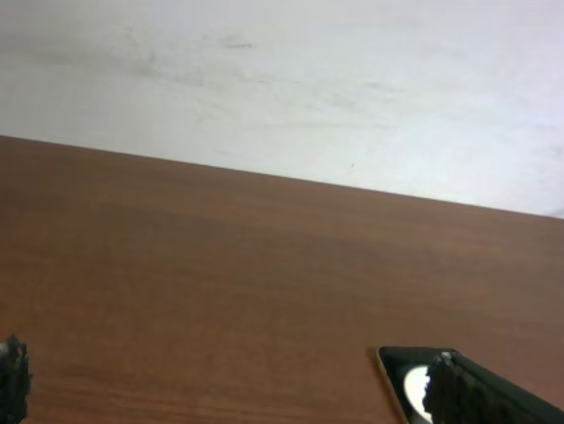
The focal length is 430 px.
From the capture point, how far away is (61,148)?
23.44 inches

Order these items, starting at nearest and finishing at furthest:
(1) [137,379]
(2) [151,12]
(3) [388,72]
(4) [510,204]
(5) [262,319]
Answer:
(1) [137,379] → (5) [262,319] → (2) [151,12] → (3) [388,72] → (4) [510,204]

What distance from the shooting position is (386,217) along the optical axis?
57.5cm

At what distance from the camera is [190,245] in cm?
43.9

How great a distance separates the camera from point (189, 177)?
1.906ft

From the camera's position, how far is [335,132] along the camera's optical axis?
60.7cm

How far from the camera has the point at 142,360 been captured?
0.300m

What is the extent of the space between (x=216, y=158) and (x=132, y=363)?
0.376 metres

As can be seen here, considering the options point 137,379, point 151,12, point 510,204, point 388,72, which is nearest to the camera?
point 137,379

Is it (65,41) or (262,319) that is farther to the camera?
(65,41)

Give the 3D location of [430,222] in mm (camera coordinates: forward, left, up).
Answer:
(586, -192, -14)

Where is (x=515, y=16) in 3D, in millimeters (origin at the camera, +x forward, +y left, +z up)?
(545, -276, 232)

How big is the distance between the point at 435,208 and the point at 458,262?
13.7cm

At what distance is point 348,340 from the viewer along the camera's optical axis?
36.0 centimetres

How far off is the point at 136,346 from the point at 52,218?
20.7 centimetres

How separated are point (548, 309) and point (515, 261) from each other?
3.45 inches

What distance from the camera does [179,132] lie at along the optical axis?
23.76 inches

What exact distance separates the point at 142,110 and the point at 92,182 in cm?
13.2

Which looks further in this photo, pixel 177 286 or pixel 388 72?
pixel 388 72

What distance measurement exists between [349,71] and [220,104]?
0.174 m

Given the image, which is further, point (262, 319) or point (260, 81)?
point (260, 81)

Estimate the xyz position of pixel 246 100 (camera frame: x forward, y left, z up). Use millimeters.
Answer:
(585, 50, 151)

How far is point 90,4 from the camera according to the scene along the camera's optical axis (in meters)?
0.526
